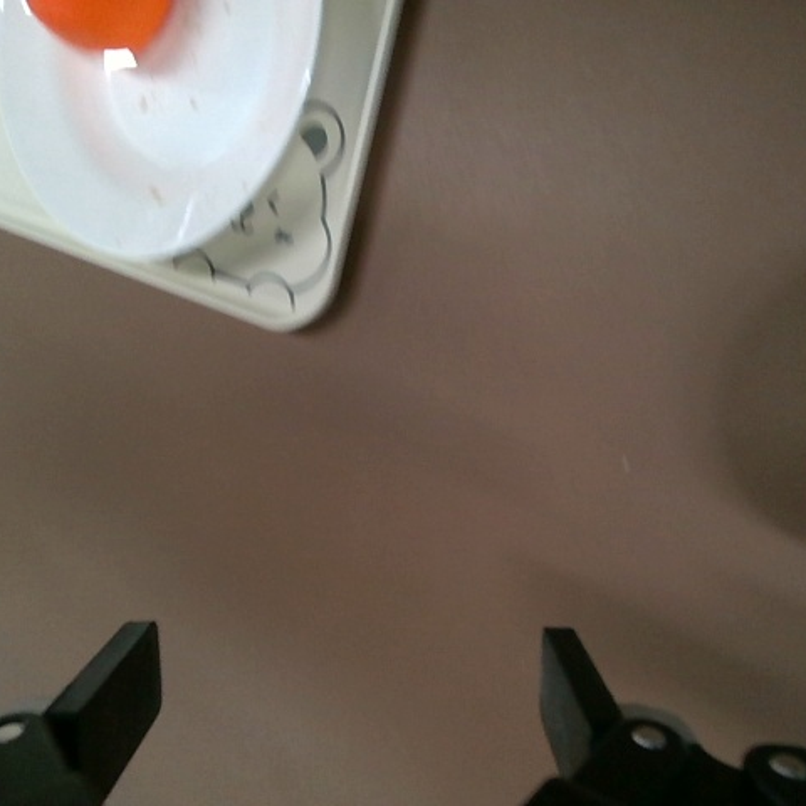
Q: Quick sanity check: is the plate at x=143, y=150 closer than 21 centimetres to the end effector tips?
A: Nope.
